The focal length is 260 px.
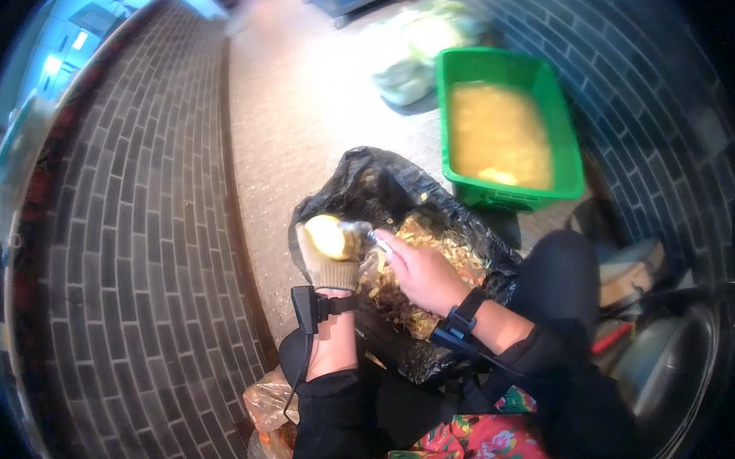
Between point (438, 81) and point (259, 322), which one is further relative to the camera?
point (259, 322)

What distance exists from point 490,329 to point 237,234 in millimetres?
1053

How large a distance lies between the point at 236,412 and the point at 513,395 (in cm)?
76.4

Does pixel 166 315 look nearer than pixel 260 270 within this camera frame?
Yes

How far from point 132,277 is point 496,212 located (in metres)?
1.130

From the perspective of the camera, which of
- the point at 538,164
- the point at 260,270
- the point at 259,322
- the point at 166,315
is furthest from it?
the point at 260,270

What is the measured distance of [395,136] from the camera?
3.299 feet

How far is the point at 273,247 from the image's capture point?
3.337ft

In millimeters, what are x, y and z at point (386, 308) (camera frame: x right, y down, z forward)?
(56, 228, 719)

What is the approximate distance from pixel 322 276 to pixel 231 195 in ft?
3.171

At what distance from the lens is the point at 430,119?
942 mm

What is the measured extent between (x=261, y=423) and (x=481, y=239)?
0.692m

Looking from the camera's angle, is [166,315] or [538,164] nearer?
[166,315]

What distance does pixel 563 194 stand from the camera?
52.4 cm

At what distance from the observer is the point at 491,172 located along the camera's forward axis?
2.316ft

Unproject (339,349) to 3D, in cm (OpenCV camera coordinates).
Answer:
(-4.0, 17.5, 34.5)

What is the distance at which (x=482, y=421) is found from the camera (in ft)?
0.857

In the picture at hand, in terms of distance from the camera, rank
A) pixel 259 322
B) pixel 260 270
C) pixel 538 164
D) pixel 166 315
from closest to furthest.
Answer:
pixel 166 315 → pixel 538 164 → pixel 259 322 → pixel 260 270

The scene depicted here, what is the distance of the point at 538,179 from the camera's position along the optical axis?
2.100 ft

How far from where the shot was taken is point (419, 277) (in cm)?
30.8

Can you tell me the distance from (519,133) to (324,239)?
0.681 m

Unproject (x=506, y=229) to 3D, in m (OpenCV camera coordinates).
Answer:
(0.474, -0.003, 0.784)

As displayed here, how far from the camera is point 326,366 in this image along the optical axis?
1.079 feet
